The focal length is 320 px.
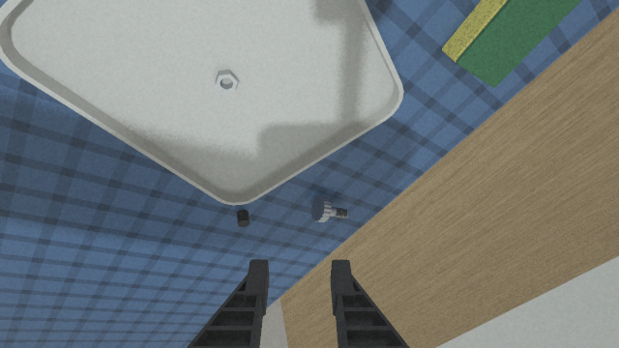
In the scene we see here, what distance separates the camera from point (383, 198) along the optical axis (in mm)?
546

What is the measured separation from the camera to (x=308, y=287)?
2205 millimetres

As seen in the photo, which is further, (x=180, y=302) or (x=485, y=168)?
(x=485, y=168)

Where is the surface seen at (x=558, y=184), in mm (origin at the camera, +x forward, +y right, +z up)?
(1963, 1520, -62)

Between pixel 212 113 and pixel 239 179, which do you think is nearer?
pixel 212 113

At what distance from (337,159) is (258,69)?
0.176 metres

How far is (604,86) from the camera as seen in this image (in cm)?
142.6

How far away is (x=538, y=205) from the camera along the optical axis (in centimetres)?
210.4

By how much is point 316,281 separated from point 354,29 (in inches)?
80.54

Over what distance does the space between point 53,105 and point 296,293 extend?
212.2 cm

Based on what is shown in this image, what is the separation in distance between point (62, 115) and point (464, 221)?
7.029 ft

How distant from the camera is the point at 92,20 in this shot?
10.48 inches

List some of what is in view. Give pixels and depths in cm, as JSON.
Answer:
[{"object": "tray", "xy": [175, 64], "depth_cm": 30.6}, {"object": "cap", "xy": [243, 217], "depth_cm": 47.2}, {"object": "bolt", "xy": [325, 210], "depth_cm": 47.8}, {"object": "nut", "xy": [226, 74], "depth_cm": 31.4}, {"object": "sponge", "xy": [503, 35], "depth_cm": 32.6}]

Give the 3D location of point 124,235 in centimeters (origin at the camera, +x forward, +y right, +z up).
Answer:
(46.6, -26.8, -8.9)

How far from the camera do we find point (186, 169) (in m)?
0.395

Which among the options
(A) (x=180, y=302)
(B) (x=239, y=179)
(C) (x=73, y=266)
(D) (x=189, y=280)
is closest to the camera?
(B) (x=239, y=179)

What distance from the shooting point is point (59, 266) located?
18.97 inches

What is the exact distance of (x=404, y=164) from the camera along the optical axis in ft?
1.622
